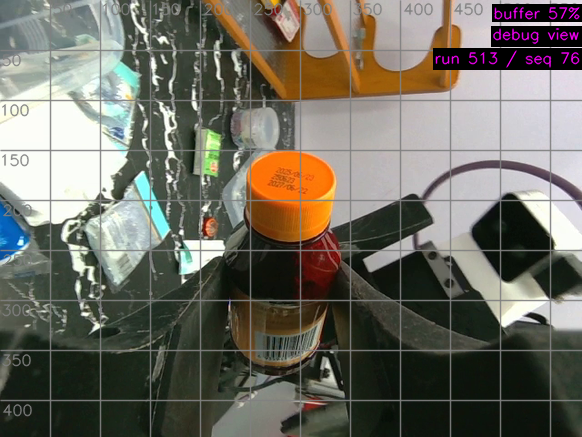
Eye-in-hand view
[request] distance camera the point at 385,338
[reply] From the viewpoint of this photo, the point at 385,338 is 6.9 cm away.
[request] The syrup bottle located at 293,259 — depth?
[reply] As far as I can tell, the syrup bottle located at 293,259 is 11.7 cm from the camera.
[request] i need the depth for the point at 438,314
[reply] From the viewpoint of this photo, the point at 438,314 is 20.6 cm away.
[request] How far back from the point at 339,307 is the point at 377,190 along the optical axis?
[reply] Taking the point at 339,307 as the reference, the point at 377,190 is farther away by 64.2 cm.
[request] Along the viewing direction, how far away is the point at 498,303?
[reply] The point at 498,303 lies at roughly 21.1 cm from the camera.
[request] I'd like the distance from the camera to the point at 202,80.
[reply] The point at 202,80 is at a depth of 46.3 cm.
